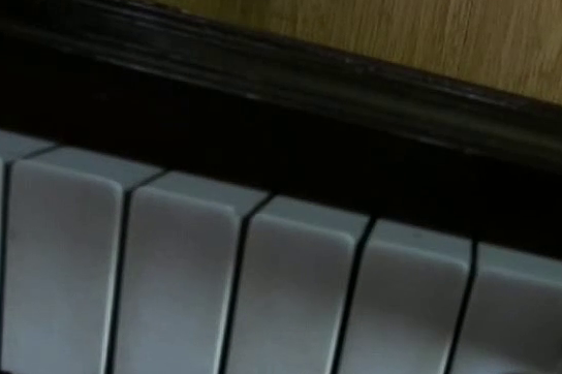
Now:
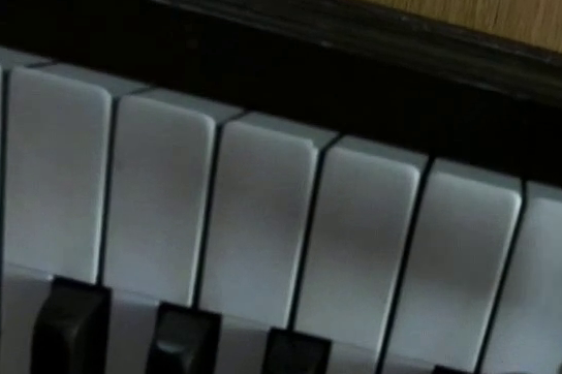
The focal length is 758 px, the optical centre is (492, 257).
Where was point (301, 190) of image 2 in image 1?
[223, 260]
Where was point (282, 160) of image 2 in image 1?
[200, 228]
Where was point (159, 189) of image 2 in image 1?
[61, 263]
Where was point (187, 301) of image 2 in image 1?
out of view
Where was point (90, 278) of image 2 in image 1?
out of view
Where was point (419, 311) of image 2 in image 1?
out of view
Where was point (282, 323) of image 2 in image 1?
out of view
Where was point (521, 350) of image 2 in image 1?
out of view
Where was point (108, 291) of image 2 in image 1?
out of view
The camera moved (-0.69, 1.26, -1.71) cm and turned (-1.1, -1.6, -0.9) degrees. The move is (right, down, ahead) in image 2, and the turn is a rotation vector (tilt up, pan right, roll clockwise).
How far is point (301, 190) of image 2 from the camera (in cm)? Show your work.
In image 1: (223, 260)
Lens distortion: small
Corrected for the turn = (223, 260) rotated by (1.1, 1.6, 0.9) degrees = (247, 241)
Disparity in x = 247 - 301 = -54 px
Pixels from centre = 247 - 492 = -245 px
Depth = (focal length * move right - pixels from centre * move ahead) / disparity = (758 * (-0.69) - (-245) * (-1.71)) / (-54) = (-523.02 - 418.95) / (-54) = -941.97 / (-54) = 17.4 cm
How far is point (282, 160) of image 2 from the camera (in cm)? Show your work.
In image 1: (200, 228)
Lens distortion: small
Corrected for the turn = (200, 228) rotated by (1.1, 1.6, 0.9) degrees = (224, 209)
Disparity in x = 224 - 282 = -58 px
Pixels from centre = 224 - 492 = -268 px
Depth = (focal length * move right - pixels from centre * move ahead) / disparity = (758 * (-0.69) - (-268) * (-1.71)) / (-58) = (-523.02 - 458.28) / (-58) = -981.3 / (-58) = 16.9 cm
